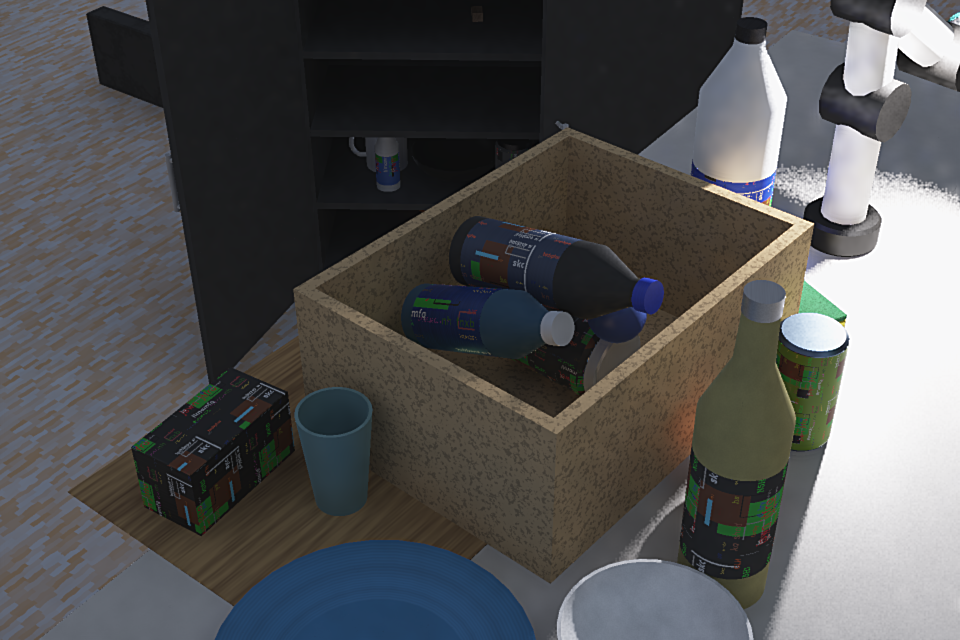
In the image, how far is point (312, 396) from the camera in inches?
45.33

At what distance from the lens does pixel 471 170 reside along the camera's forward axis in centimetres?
273.2

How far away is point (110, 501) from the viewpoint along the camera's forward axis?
1.191 metres

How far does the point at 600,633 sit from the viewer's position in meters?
1.059

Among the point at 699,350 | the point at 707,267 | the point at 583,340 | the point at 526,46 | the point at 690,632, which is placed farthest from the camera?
the point at 526,46

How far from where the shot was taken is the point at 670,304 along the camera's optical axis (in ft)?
4.622

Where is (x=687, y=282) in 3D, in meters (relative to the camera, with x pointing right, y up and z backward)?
(0.220, 0.040, -1.377)

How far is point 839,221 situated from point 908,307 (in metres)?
0.135

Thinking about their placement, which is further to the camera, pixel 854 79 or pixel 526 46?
pixel 526 46

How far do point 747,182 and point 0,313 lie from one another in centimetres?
190.1

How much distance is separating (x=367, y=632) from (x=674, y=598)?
0.835ft

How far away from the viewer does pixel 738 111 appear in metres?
1.297

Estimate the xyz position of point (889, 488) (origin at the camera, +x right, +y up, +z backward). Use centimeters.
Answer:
(37.9, -15.6, -120.3)

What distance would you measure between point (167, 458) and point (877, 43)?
32.83 inches

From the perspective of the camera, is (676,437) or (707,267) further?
(707,267)

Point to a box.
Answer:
(214,450)

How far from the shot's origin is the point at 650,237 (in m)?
1.383

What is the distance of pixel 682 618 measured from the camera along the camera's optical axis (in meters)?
1.069
